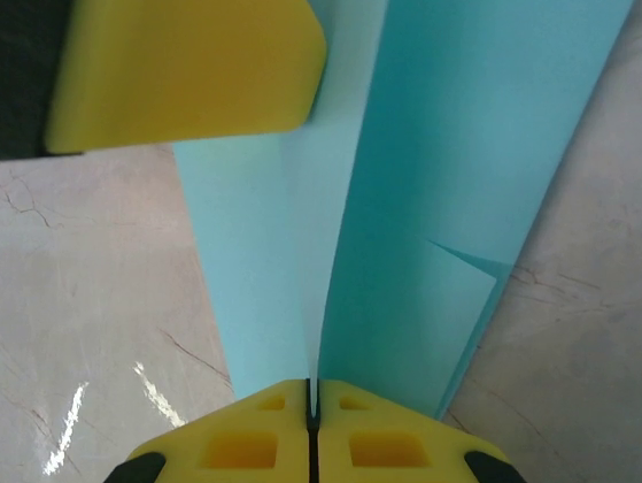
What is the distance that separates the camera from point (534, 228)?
0.076m

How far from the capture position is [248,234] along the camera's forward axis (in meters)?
0.104

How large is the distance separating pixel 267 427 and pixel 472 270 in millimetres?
44

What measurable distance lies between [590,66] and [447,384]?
0.058 meters

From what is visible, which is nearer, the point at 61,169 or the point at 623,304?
the point at 623,304

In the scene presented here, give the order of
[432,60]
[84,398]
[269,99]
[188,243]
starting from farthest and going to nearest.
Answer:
1. [84,398]
2. [188,243]
3. [432,60]
4. [269,99]

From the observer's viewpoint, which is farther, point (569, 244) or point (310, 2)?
point (310, 2)

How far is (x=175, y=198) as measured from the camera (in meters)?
0.120

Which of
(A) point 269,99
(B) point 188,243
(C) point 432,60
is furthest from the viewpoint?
(B) point 188,243

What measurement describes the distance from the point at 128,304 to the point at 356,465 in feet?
0.285

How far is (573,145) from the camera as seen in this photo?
0.241 feet

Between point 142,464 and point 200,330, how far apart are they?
56 mm

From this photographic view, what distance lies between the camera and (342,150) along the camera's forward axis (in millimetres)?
96

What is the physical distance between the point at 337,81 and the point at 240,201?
3.5 cm

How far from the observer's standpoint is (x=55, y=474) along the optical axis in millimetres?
148

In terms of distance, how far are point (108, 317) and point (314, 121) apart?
0.088m

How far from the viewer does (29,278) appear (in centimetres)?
15.8

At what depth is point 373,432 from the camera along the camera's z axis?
0.070m

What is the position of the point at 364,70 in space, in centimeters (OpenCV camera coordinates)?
(0.9, -3.6, 9.5)

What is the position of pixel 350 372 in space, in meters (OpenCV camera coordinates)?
(0.006, 0.026, 0.092)

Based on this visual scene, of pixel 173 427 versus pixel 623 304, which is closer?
pixel 623 304

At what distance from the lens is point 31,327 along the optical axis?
15.7 cm

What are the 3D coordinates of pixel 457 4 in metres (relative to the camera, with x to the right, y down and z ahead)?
(0.024, -0.041, 0.078)
